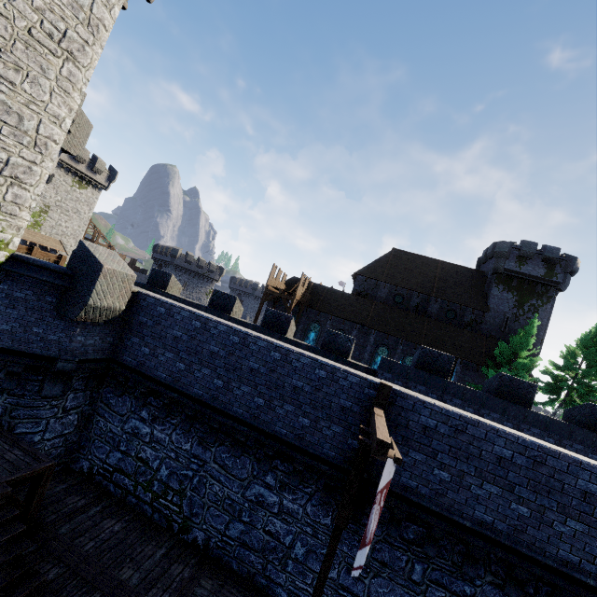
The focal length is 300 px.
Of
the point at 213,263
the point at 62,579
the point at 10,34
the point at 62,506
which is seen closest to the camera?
the point at 10,34

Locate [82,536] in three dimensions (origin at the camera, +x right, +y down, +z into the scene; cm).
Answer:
(-619, 683, 855)

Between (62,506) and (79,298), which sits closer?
(79,298)

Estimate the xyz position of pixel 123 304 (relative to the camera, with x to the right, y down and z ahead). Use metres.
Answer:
(-5.75, 0.20, 9.82)

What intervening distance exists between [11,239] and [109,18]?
6871 millimetres

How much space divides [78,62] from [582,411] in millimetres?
19898

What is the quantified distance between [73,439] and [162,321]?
5.58 meters

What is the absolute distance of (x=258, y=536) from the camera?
9.15m

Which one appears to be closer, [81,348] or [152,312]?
[81,348]

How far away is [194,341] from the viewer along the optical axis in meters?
10.1

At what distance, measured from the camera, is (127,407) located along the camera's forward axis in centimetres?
1084

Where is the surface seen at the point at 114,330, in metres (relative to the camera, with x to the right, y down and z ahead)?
(-6.46, 1.13, 10.47)

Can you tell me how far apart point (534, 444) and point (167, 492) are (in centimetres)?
1102

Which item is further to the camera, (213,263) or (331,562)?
(213,263)

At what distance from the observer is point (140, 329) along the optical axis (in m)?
10.6

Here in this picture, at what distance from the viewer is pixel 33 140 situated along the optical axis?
7.75 meters

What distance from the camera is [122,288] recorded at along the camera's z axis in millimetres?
9594

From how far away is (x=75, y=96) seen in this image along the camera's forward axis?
8.38 meters

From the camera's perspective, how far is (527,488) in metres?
7.48

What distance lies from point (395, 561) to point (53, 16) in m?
16.7

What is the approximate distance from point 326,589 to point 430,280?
33449 mm

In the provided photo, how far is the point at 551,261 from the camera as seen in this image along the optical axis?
1271 inches

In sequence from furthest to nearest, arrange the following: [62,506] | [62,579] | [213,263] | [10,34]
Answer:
[213,263] > [62,506] > [62,579] > [10,34]
